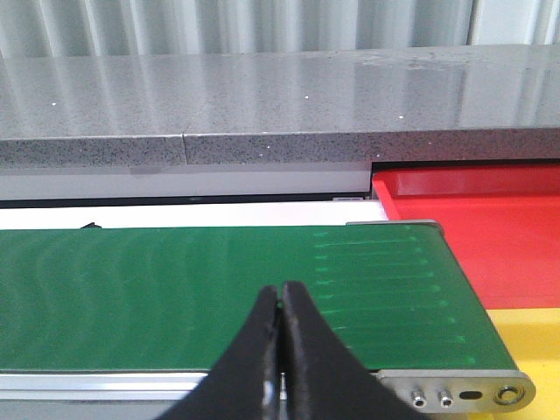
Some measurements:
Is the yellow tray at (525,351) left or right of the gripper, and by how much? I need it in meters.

0.175 meters right

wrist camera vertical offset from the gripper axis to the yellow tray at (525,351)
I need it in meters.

0.142 meters down

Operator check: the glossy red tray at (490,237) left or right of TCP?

right

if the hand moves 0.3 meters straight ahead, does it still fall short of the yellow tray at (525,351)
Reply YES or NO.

NO

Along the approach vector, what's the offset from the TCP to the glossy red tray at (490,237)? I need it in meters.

0.323 meters

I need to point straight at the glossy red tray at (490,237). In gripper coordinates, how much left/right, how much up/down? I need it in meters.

0.221 meters right, then 0.129 meters down

